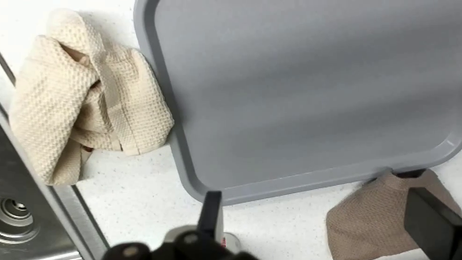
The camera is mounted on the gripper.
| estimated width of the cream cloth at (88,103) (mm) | 163 |
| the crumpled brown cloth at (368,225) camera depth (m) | 0.51 |
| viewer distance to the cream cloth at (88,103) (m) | 0.37 |
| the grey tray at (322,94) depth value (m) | 0.45 |
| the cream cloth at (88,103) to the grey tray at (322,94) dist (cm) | 28 |
